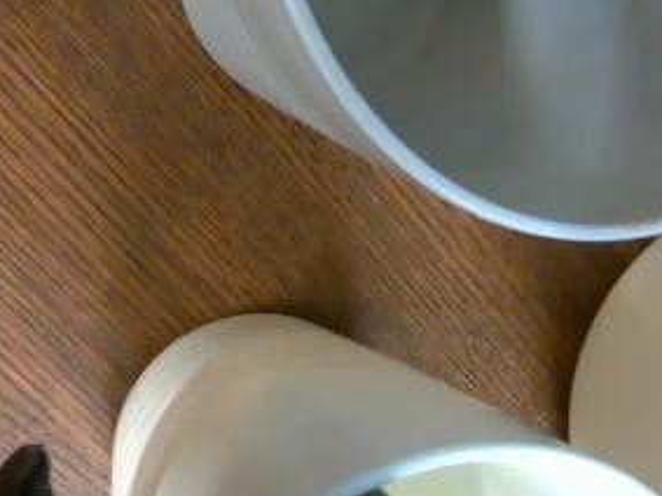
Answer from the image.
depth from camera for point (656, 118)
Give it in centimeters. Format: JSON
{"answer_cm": 10}
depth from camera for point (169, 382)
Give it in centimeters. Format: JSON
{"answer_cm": 14}
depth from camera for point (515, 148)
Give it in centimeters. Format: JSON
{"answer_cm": 11}
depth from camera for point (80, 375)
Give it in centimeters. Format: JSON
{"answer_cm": 15}
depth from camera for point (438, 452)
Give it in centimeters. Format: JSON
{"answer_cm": 8}
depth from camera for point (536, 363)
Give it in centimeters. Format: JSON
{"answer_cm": 19}
